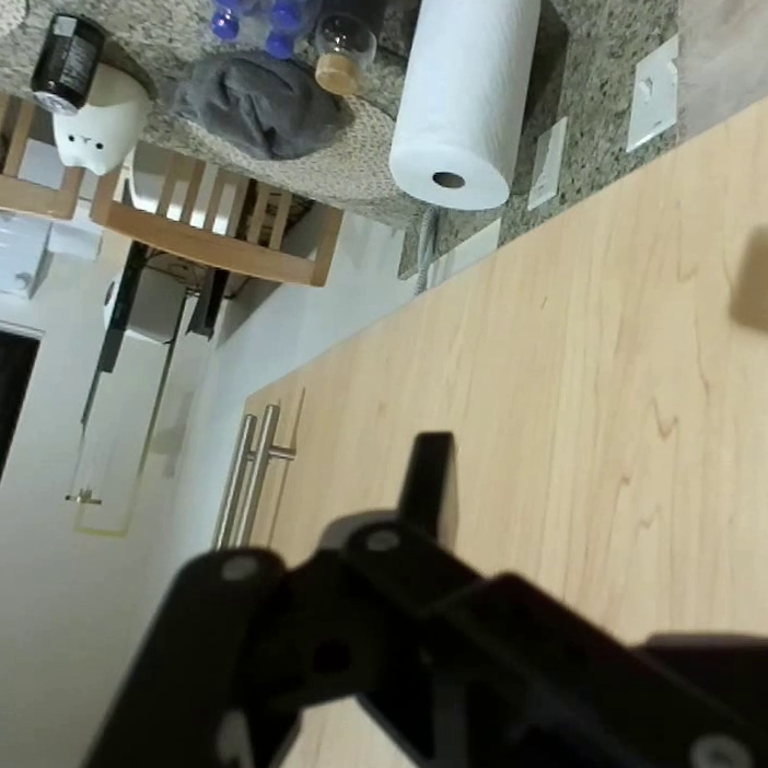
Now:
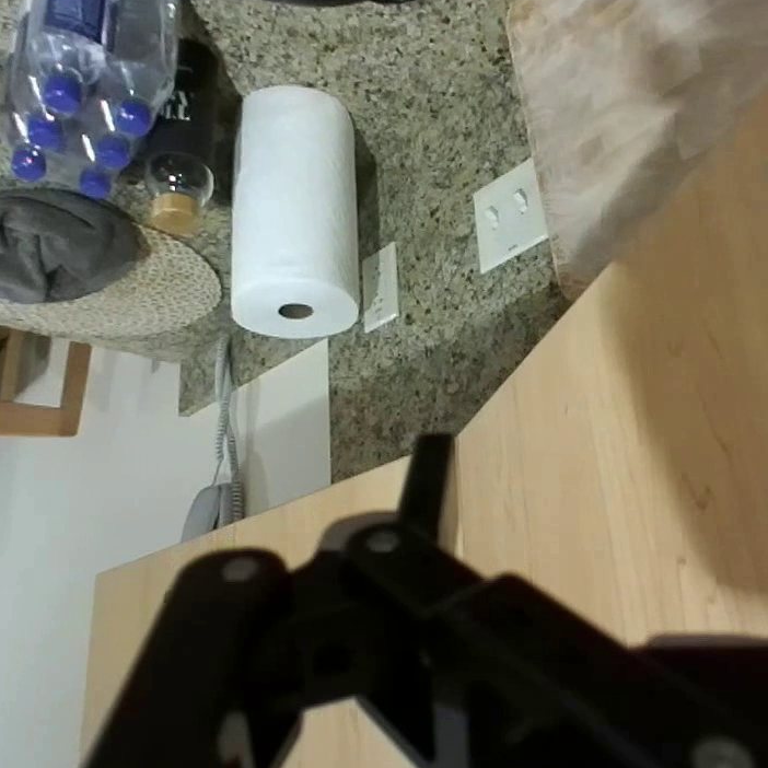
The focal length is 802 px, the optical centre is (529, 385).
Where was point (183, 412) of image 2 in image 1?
[400, 276]
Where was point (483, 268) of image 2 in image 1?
[629, 147]
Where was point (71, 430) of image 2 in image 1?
[320, 281]
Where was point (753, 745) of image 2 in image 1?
on the gripper
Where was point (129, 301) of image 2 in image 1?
[349, 165]
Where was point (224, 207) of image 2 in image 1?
[405, 72]
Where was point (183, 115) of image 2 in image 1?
out of view
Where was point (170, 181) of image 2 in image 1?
[335, 42]
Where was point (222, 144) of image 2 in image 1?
[413, 10]
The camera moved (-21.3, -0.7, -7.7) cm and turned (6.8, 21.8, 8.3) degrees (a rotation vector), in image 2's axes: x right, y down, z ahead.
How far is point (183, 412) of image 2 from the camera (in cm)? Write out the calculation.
In image 1: (400, 276)
Lens distortion: small
Corrected for the turn = (400, 276) rotated by (-6.8, -21.8, -8.3) degrees = (42, 411)
Parallax in x = 42 - 183 = -141 px
Pixels from centre = 42 - 529 = -487 px
Depth = (focal length × move right - pixels from centre × move ahead) / parallax = (802 × (-21.3) - (-487) × (-7.7)) / (-141) = (-17082.6 - 3749.9) / (-141) = -20832.5 / (-141) = 147.7 cm
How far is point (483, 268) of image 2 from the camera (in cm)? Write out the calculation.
In image 1: (629, 147)
Lens distortion: small
Corrected for the turn = (629, 147) rotated by (-6.8, -21.8, -8.3) degrees = (292, 253)
Parallax in x = 292 - 483 = -191 px
Pixels from centre = 292 - 529 = -237 px
Depth = (focal length × move right - pixels from centre × move ahead) / parallax = (802 × (-21.3) - (-237) × (-7.7)) / (-191) = (-17082.6 - 1824.9) / (-191) = -18907.5 / (-191) = 99.0 cm
